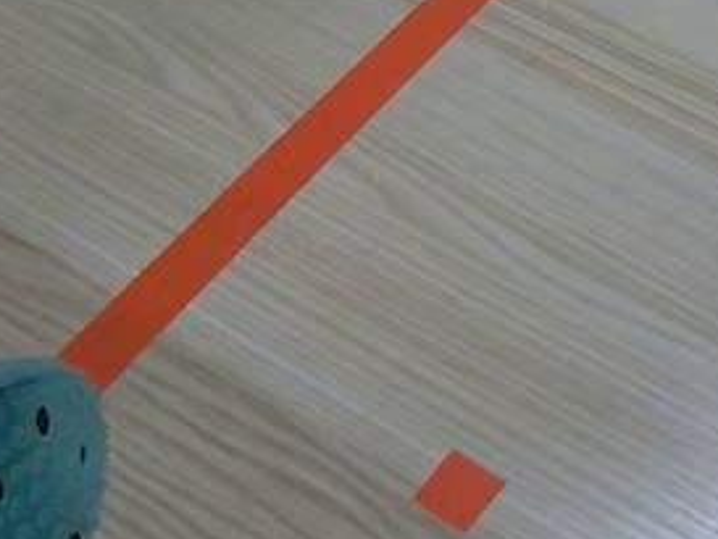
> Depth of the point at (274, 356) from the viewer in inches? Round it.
13 inches
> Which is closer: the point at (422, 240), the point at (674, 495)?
the point at (674, 495)
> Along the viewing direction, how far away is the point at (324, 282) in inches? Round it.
14 inches
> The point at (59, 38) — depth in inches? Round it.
16 inches
